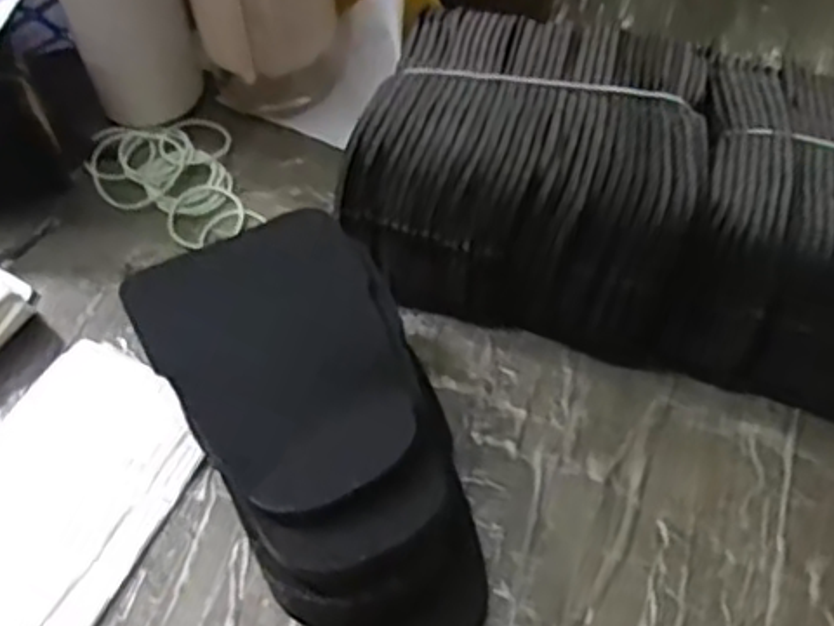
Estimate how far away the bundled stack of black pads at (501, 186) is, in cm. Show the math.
Edge pixels: (353, 131), (698, 219)
Real size ≈ 17.7 cm
Size in pixels = √((698 − 353)² + (219 − 131)²) = 356 px
Focal length ≈ 970 px
Distance = focal length × real size ÷ size in pixels = 970 × 17.7 ÷ 356 = 48.2 cm
